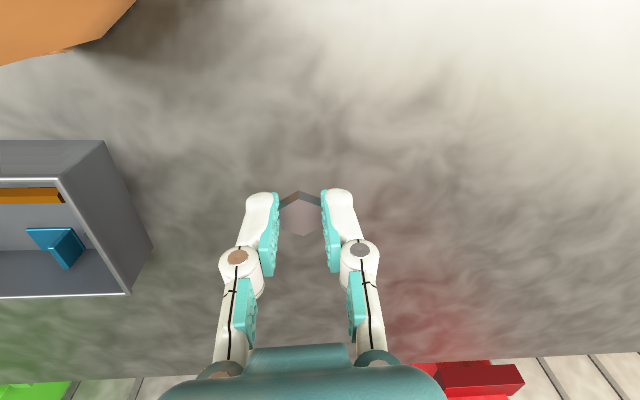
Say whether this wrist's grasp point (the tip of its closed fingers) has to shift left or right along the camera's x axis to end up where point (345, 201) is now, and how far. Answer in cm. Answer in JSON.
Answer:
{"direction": "right", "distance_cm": 1.9}

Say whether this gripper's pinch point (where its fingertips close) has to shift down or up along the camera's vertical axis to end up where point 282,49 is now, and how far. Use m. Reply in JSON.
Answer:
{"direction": "up", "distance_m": 0.118}

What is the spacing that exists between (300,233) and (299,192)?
21mm

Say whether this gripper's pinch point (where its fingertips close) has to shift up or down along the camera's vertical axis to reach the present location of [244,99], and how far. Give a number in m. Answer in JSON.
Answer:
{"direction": "up", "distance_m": 0.088}

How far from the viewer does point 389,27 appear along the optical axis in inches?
7.96

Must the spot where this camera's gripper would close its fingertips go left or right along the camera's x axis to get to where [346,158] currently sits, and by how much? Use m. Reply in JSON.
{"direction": "right", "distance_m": 0.033}

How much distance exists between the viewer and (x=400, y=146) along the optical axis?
0.26 meters

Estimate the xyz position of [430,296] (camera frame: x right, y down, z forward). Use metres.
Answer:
(0.159, 0.139, 0.411)

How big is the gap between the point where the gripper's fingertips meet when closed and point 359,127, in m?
0.15

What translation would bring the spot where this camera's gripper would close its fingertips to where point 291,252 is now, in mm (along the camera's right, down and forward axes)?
(-25, 53, 218)

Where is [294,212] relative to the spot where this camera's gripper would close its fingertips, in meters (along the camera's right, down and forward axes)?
(-0.003, -0.003, 0.004)

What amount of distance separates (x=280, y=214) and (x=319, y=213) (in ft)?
0.06

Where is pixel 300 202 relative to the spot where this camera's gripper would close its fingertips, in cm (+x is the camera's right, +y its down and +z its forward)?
(0.0, -0.8, 0.1)

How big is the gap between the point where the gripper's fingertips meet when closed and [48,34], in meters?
0.15

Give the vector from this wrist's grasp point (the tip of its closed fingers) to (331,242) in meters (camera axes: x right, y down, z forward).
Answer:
(0.012, 0.006, -0.021)

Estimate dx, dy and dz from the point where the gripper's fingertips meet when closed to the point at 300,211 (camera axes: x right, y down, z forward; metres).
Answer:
(0.000, -0.004, 0.004)

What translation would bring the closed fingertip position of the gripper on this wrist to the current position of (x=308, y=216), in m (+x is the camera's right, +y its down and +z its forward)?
(0.003, -0.001, 0.006)

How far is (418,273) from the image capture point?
376 mm

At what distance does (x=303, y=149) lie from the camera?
10.10 inches

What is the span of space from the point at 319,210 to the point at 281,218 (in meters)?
0.02
